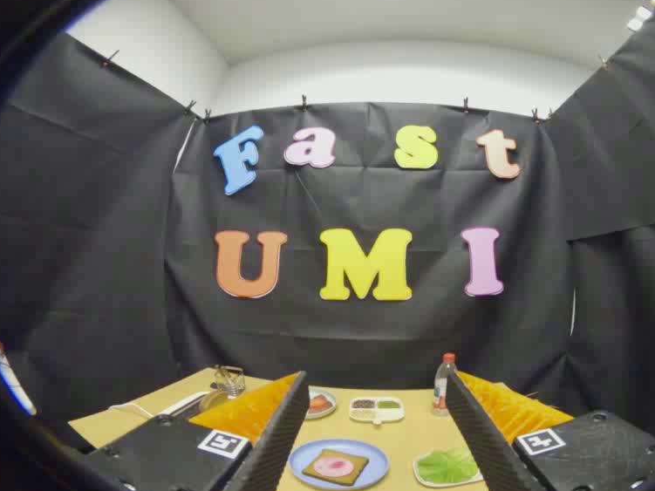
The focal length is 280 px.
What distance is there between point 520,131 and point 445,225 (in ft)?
2.290

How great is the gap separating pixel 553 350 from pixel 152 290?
1696 mm

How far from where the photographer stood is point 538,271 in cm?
88.3

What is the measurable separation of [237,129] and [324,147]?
50.6cm

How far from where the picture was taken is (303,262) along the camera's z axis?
111.9 cm

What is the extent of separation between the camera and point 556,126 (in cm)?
87.8

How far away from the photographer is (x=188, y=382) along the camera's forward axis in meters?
0.792

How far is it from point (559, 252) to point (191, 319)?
1587mm

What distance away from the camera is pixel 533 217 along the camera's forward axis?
0.932 meters

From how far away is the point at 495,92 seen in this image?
114.7cm

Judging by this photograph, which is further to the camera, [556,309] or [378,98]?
[378,98]

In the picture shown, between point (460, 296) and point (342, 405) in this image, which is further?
point (460, 296)

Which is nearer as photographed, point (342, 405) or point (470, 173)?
point (342, 405)

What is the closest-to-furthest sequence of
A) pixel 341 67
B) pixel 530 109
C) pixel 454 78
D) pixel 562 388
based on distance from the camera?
pixel 562 388, pixel 530 109, pixel 454 78, pixel 341 67

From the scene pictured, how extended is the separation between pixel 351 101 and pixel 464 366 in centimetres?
152.4

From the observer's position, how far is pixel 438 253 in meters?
1.031

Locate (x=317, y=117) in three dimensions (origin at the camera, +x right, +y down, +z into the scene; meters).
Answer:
(-0.076, -0.708, 1.235)

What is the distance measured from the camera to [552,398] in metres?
0.717

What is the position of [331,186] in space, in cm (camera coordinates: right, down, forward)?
(1.2, -28.1, 114.8)

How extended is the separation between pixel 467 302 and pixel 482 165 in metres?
0.675

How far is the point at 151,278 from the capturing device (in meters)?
1.014

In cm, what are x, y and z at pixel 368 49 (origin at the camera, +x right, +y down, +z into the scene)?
(17.6, -151.7, 142.3)

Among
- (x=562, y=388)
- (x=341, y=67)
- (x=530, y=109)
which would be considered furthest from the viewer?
(x=341, y=67)
